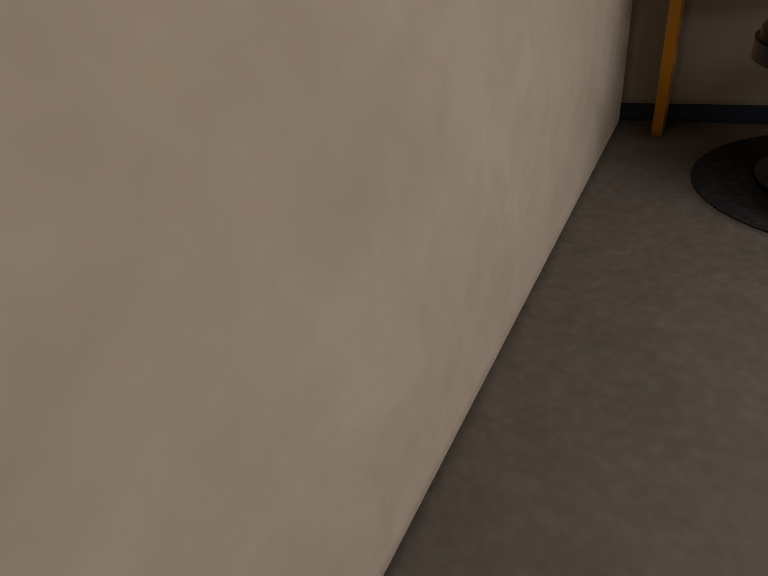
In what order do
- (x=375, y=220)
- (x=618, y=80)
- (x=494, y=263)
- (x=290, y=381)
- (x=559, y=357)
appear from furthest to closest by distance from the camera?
(x=618, y=80), (x=559, y=357), (x=494, y=263), (x=375, y=220), (x=290, y=381)

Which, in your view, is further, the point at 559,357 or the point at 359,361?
the point at 559,357

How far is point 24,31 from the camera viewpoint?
1.484 ft

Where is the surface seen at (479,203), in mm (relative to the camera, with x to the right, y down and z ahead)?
(262, -232, 1521)

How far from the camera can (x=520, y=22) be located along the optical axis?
1.566 metres

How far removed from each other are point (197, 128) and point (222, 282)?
0.189 metres

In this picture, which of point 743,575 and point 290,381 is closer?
point 290,381

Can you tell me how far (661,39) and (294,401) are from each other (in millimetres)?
3580

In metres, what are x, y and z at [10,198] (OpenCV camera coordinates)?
(-0.314, -0.075, 0.465)

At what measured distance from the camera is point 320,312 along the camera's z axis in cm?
91.2

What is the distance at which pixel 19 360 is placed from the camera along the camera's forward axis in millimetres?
494

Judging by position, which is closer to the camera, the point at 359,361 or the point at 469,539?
the point at 359,361

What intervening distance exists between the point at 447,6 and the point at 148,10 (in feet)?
2.478

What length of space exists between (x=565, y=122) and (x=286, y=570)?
2014 millimetres

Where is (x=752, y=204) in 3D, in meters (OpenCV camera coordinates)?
(1.726, -0.391, 2.594)

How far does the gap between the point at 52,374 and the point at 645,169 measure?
3.193 meters

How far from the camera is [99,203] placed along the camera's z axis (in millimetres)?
536

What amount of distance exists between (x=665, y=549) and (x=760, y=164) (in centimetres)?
236.2

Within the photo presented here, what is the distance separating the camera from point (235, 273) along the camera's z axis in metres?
0.719

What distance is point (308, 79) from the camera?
2.568ft

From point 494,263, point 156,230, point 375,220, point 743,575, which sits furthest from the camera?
point 494,263

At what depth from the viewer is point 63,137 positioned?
1.623 feet

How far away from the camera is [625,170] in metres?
3.099
